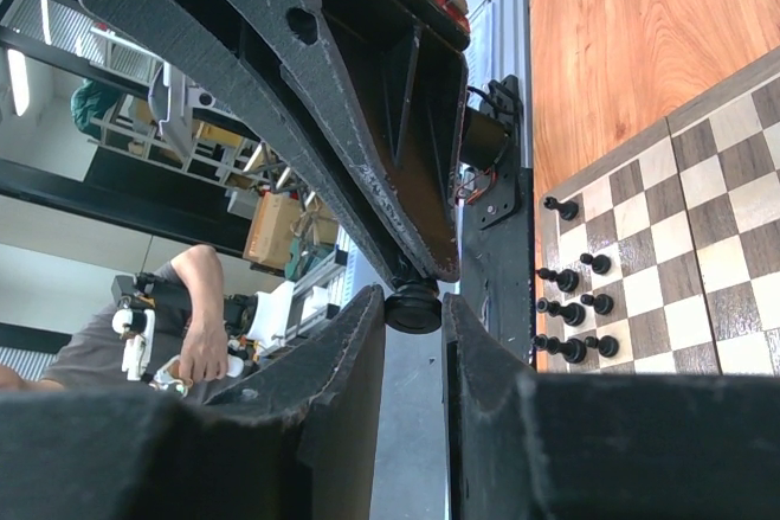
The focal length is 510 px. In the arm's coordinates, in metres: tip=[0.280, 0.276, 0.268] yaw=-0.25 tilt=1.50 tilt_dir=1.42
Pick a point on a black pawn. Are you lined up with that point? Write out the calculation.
Black pawn: at (566, 207)
Spot straight below the gripper: (413, 299)
Gap right in the image ~ -0.114 m (as if seen from straight overhead; perspective puts the point's pixel right of the landing spot)
Gap up in the image ~ 0.194 m
Image right, in the arm's axes = (cos(yaw), sin(yaw)) = (cos(-0.25), sin(-0.25)) = (0.969, -0.247)
Image up, in the arm's axes = (-sin(yaw), cos(yaw)) = (0.247, 0.969)
Move = gap right * image right + gap up * image up = -0.114 * (0.969, -0.247) + 0.194 * (0.247, 0.969) = (-0.063, 0.216) m
Goal = tip + move = (0.280, 0.276) + (-0.063, 0.216) = (0.217, 0.492) m
Length of the move = sqrt((-0.063)**2 + 0.216**2) = 0.225 m
Lined up (within 0.02 m)? 0.225 >= 0.02, so no
